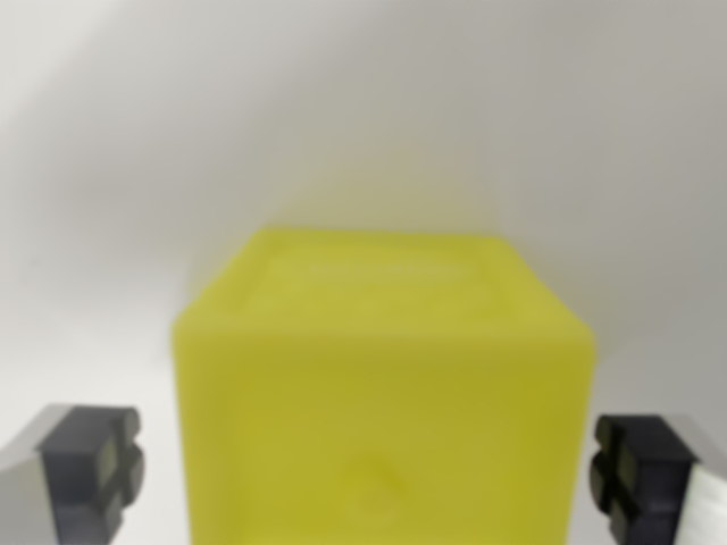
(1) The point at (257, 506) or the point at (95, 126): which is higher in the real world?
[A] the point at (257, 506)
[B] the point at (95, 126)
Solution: [A]
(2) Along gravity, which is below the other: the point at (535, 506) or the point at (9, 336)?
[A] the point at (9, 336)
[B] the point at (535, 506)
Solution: [A]
